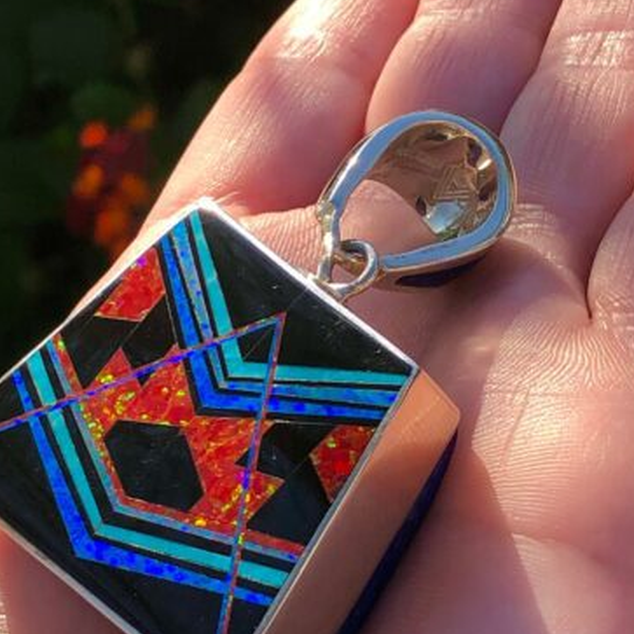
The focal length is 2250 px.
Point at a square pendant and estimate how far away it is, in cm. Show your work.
Location: (210, 463)
Edge pixels: (63, 327), (362, 599)
Size in the image = sqrt((362 - 63)^2 + (599 - 327)^2) = 404 px
Actual size ≈ 4.1 cm
Distance from the camera = focal length * actual size / size in the image = 2250 * 4.1 / 404 = 22.8 cm
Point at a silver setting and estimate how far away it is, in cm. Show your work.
Location: (430, 187)
Edge pixels: (315, 276), (500, 142)
Size in the image = sqrt((500 - 315)^2 + (276 - 142)^2) = 228 px
Actual size ≈ 2.5 cm
Distance from the camera = focal length * actual size / size in the image = 2250 * 2.5 / 228 = 24.7 cm
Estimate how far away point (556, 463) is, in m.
0.222
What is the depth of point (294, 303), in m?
0.235
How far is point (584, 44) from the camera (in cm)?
25.8
